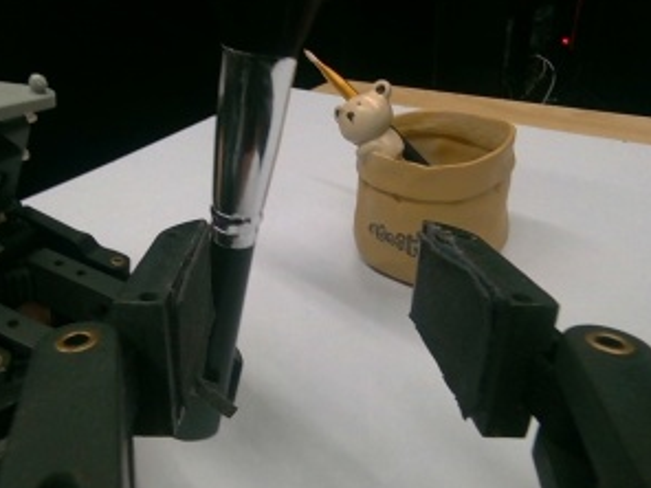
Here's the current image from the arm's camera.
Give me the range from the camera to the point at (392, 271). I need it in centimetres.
27.3
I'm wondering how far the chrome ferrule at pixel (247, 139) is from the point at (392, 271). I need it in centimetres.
18.4
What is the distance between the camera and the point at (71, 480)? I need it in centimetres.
4.5
